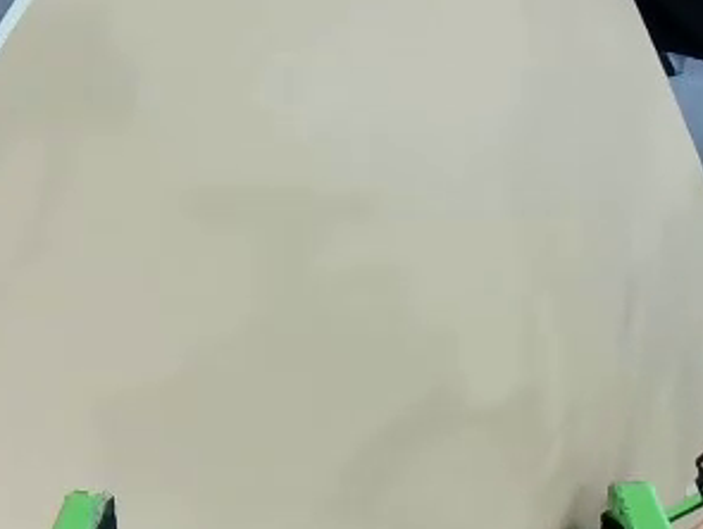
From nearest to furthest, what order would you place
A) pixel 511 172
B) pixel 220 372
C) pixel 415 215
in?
pixel 220 372
pixel 415 215
pixel 511 172

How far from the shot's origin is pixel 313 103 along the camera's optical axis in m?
0.356

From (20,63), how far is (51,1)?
0.023 m

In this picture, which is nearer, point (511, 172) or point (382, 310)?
point (382, 310)

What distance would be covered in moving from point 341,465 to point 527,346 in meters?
0.176

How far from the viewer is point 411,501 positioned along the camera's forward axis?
17.58 inches

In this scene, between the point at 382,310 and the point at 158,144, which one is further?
the point at 382,310

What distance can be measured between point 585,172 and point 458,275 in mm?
161

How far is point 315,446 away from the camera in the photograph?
382mm

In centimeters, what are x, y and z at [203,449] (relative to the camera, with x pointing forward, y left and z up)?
(32.9, 5.8, -7.2)

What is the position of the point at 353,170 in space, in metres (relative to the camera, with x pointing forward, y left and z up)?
(0.380, -0.001, 0.041)

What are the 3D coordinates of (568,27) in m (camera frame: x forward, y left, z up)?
(0.523, -0.137, 0.150)

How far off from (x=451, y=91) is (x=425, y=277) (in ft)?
0.312

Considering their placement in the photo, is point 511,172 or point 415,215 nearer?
point 415,215

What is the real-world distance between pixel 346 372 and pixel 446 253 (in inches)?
3.58

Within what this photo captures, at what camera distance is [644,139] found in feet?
2.103

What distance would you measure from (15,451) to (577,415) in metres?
0.436

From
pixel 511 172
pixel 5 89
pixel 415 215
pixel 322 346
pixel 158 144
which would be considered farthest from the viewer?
pixel 511 172

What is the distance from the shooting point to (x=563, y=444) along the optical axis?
0.588 meters

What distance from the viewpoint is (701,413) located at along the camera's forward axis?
861 mm

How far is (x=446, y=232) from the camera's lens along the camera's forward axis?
441 millimetres

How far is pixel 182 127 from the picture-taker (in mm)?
305

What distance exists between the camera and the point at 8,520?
0.264 meters
